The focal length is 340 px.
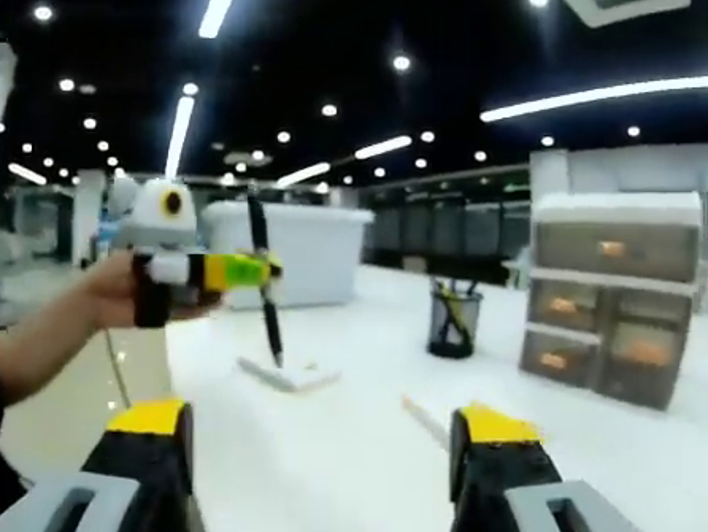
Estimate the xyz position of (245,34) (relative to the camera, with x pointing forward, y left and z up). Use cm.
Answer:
(251.9, 99.1, 220.0)

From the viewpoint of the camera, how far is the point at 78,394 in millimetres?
1572

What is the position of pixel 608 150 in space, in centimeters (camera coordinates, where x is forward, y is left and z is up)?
(397.8, -409.8, 175.7)

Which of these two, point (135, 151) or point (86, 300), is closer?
point (86, 300)

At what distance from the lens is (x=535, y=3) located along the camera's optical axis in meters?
1.520

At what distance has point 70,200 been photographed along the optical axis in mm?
4700

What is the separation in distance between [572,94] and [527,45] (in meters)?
0.847

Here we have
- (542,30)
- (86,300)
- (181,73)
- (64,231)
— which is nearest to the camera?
(86,300)

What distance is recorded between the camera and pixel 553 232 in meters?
0.357

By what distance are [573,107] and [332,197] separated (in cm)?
408.7

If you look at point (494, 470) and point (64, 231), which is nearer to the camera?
point (494, 470)

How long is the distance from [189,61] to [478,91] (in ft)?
11.019

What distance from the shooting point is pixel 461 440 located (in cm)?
8.9

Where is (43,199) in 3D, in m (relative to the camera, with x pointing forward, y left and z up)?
(4.190, 5.756, 1.194)

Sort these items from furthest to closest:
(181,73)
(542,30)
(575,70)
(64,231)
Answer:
(64,231) → (181,73) → (575,70) → (542,30)

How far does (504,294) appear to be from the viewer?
1.076 m

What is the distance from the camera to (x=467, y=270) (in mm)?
5323

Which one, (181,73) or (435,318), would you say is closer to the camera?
(435,318)

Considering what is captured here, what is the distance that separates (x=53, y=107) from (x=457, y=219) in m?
6.505

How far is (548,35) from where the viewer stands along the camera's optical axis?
2172mm

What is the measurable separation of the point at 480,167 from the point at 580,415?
5540mm

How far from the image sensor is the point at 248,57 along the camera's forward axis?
294.3cm

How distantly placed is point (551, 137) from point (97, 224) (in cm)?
825.8
